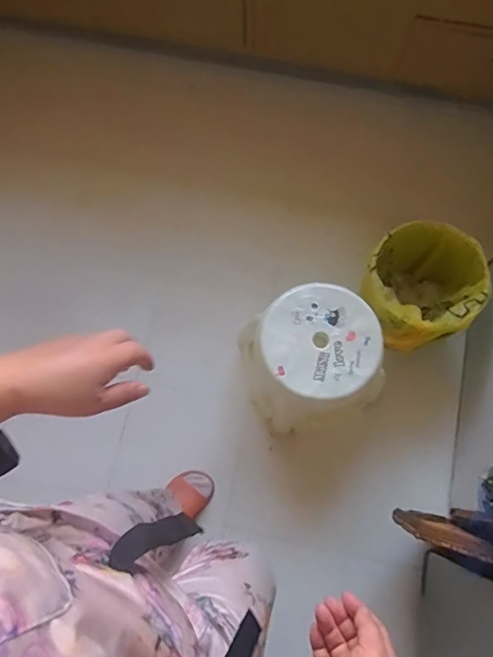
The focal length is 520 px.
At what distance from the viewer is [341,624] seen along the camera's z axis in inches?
19.93

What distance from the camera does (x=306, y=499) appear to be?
4.179ft

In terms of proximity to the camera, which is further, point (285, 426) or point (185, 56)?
point (185, 56)

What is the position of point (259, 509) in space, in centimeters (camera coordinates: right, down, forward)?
(3.1, 44.1, 127.5)

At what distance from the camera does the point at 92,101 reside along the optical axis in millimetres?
1740

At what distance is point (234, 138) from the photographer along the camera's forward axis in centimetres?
180.7

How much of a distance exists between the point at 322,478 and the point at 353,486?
0.076m

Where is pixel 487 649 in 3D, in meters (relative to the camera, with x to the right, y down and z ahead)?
(0.483, 0.643, 1.047)

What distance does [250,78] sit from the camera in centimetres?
168.7

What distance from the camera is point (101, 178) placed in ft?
6.007

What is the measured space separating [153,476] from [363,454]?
53.1cm

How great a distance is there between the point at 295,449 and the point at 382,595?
0.381m

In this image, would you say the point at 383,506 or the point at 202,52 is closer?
the point at 383,506

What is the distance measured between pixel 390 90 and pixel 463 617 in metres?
1.421

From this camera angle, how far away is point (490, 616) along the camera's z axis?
1068 mm

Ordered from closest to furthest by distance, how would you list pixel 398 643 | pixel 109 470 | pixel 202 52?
pixel 398 643 → pixel 109 470 → pixel 202 52

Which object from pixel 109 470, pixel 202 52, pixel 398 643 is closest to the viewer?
pixel 398 643

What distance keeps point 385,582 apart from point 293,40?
1481 millimetres

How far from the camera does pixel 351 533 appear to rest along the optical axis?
122.2cm

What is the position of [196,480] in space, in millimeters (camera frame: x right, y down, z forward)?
(-123, 374, 1283)

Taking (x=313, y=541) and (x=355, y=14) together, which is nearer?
(x=313, y=541)

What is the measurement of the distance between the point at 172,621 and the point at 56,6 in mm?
1770

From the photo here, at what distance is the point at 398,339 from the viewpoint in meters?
1.182
